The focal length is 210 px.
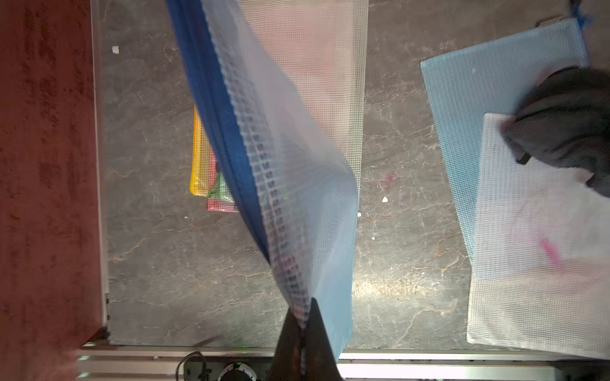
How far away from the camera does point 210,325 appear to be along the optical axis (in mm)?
379

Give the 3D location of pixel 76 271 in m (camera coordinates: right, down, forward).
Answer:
(-0.426, 0.146, 0.399)

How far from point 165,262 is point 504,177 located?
0.592 meters

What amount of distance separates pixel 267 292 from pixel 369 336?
18.4 centimetres

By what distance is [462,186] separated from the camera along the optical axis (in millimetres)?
347

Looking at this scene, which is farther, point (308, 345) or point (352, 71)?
point (352, 71)

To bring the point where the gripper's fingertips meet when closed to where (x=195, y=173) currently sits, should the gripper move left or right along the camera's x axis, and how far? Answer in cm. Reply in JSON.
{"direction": "left", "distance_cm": 19.2}

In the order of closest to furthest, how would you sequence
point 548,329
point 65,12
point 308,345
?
point 308,345 → point 548,329 → point 65,12

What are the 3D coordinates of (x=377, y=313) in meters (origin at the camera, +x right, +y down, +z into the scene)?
(0.125, 0.195, 0.357)

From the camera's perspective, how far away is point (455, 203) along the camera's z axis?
34.7cm

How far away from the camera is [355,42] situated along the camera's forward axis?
14.22 inches

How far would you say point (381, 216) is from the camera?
35.6 cm

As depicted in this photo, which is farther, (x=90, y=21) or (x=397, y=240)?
(x=90, y=21)

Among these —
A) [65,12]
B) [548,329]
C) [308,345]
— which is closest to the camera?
[308,345]

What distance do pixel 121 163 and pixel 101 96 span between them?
0.124m

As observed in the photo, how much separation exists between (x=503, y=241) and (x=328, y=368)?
1.389 ft

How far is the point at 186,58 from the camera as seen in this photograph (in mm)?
62

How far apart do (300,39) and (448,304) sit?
48.4cm

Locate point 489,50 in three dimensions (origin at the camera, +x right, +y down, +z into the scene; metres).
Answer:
(0.302, -0.210, 0.345)

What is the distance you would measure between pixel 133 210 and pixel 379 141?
45.4 centimetres

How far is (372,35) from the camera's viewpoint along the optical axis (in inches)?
14.15

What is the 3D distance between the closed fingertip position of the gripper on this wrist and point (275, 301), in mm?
309

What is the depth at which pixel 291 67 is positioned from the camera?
0.369 metres

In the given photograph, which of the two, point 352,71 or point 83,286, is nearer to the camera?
point 352,71

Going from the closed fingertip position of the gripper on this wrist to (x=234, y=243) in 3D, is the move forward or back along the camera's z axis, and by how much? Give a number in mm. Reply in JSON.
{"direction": "forward", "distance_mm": 281}

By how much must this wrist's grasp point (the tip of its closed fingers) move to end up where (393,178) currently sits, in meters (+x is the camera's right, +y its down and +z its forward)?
(0.150, -0.066, 0.260)

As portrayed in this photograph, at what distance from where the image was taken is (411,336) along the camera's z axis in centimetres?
35.3
